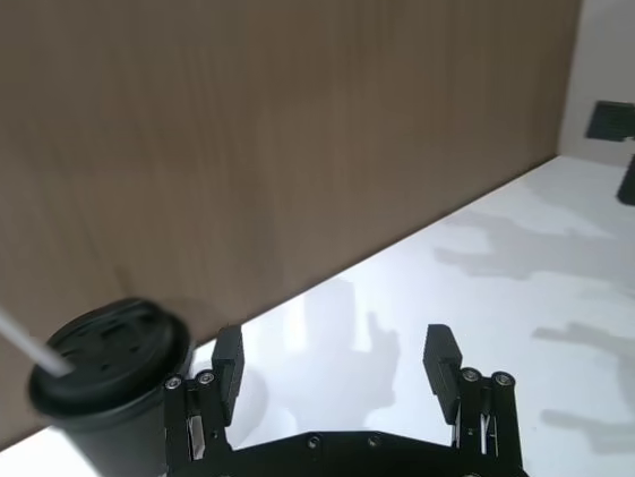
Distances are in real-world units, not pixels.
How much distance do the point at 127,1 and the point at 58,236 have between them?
0.155 meters

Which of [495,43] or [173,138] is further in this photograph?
[495,43]

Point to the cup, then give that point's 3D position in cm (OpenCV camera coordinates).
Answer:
(117, 409), at (-10.0, 8.6, 22.0)

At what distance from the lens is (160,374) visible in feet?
0.779

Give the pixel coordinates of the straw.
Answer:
(8, 329)

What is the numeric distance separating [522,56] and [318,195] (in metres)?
0.364

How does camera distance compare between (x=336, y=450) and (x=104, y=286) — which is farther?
(x=104, y=286)

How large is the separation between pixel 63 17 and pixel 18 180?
0.099 meters

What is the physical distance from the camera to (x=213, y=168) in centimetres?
35.2

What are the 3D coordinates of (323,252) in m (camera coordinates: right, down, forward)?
(0.006, 0.015, 0.470)

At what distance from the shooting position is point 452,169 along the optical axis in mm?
576

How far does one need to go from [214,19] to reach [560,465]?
14.84 inches

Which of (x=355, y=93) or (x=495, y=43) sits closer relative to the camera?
(x=355, y=93)

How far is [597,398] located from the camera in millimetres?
322

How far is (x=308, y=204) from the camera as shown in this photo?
0.433m

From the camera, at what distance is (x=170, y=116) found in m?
0.316

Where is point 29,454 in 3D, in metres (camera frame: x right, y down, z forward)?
(-0.204, 0.153, 0.309)

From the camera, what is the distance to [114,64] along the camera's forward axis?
28.2 cm

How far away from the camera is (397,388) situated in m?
0.346
